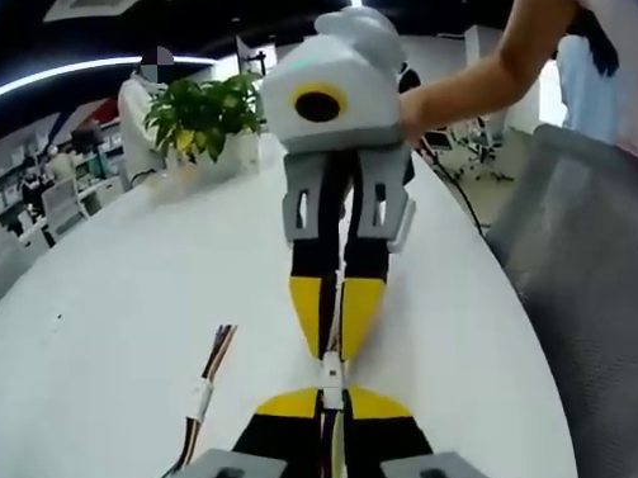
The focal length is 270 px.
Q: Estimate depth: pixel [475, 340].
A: 0.171 meters
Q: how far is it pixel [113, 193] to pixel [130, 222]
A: 2.697 meters
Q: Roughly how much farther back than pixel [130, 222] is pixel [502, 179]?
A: 2.263 meters
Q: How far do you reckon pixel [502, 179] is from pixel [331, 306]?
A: 3.654 meters
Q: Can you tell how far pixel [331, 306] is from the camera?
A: 0.154 meters
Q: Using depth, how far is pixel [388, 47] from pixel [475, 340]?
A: 0.210 meters
